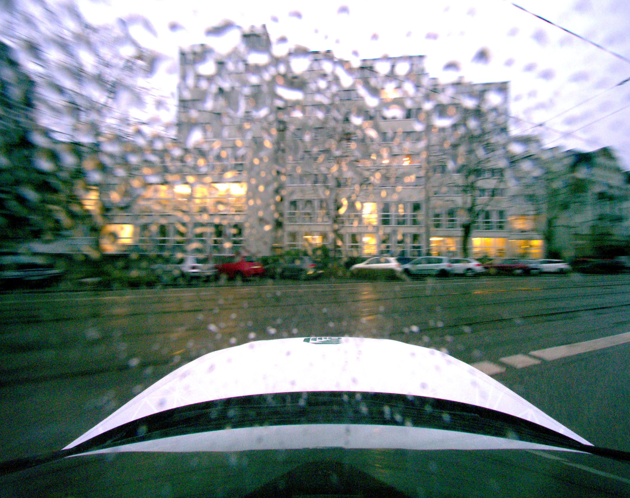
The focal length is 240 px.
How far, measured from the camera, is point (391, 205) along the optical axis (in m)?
28.3

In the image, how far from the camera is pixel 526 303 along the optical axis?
7.34 m

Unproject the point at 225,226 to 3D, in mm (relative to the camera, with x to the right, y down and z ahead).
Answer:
(-10063, -2188, 25145)

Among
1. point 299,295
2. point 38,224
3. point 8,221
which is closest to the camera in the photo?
point 299,295

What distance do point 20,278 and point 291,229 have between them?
20.6 m

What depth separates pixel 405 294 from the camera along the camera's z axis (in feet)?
28.8

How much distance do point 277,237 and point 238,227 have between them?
4923mm

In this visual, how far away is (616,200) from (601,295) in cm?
5299

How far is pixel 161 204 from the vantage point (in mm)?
22125

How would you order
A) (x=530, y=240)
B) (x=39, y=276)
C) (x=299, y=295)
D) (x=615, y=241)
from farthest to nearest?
(x=615, y=241)
(x=530, y=240)
(x=39, y=276)
(x=299, y=295)

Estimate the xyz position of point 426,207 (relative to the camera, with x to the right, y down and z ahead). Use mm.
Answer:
(12672, -4657, 27800)

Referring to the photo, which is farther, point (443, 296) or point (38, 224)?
point (38, 224)

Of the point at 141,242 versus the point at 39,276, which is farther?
the point at 141,242

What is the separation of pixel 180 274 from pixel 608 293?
19442 mm

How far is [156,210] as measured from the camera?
22.1m

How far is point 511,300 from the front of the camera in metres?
7.83

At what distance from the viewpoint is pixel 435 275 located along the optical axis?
18.8 meters

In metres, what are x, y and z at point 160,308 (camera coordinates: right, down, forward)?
(-4.17, 1.57, 6.18)

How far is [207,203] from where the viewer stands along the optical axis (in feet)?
70.7

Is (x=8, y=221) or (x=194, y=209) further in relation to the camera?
(x=194, y=209)

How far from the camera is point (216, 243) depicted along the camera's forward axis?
2578 cm

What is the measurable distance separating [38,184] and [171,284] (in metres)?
9.55

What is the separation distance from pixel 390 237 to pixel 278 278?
2155cm
